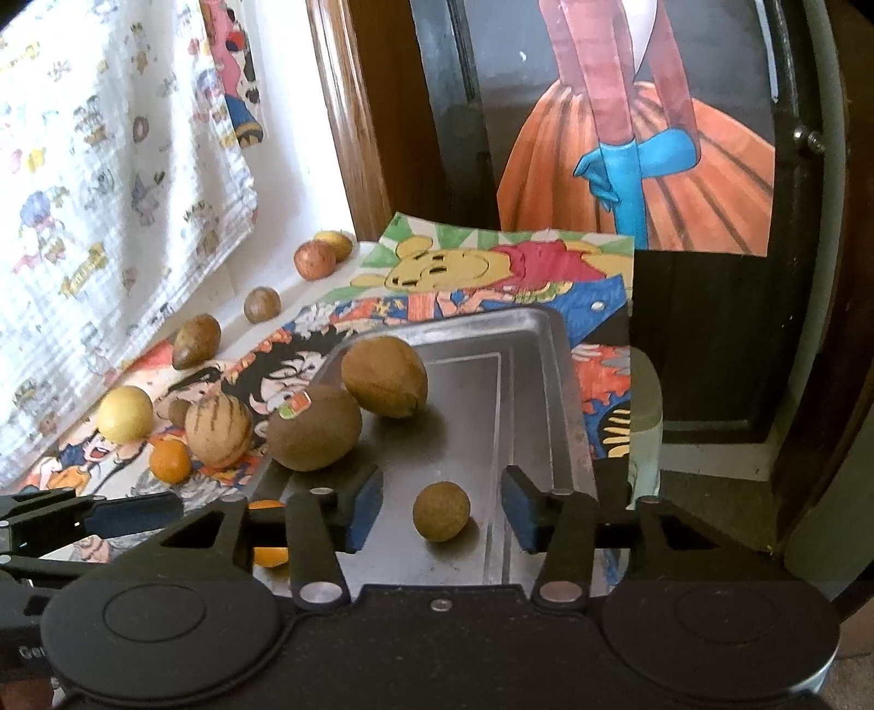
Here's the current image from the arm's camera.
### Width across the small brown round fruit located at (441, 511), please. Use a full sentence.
The width across the small brown round fruit located at (441, 511) works out to 3.0cm.

